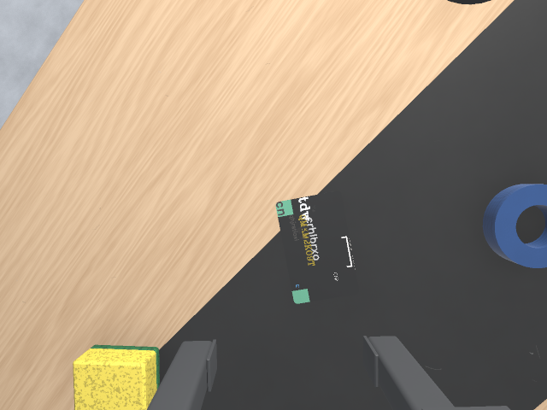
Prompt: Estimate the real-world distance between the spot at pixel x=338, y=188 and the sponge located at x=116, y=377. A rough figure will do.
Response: 230 mm.

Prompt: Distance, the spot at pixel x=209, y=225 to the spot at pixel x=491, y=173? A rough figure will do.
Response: 228 mm.

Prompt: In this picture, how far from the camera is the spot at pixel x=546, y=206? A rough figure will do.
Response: 280 mm.

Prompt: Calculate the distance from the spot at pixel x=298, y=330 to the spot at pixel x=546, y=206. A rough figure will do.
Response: 210 mm.

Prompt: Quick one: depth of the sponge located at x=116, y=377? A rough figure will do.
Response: 299 mm.

